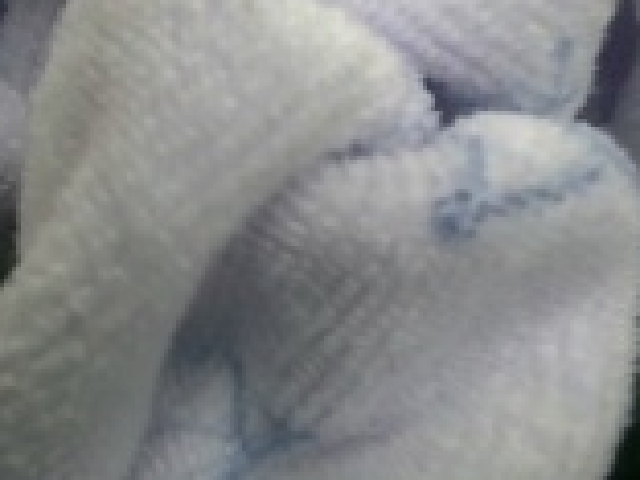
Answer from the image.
Question: Estimate the real-world distance between the spot at 47,268 and the towel @ 301,231. [cm] No need to be exact. Number only.
Answer: 2

Question: What is the distance between the camera and the spot at 465,215? [cm] No need to be exact. Number only.
Answer: 6

Question: How far is the spot at 432,322 from the spot at 613,63? [cm] No need to be exact. Number only.
Answer: 3

Question: what depth is the towel @ 301,231 at
[cm] No need to be exact. Number only.
Answer: 6

Question: Let me know the depth of the spot at 215,26. [cm] No need to be exact. Number only.
Answer: 6

Question: Range to the spot at 580,14? [cm] No need to be exact. Number only.
Answer: 7

Question: What is the distance between the camera and the spot at 613,63? [cm] No need to be exact. Number only.
Answer: 8

Question: What's the distance to the spot at 432,322 from the camera position? [cm] No need to be exact. Number only.
Answer: 7

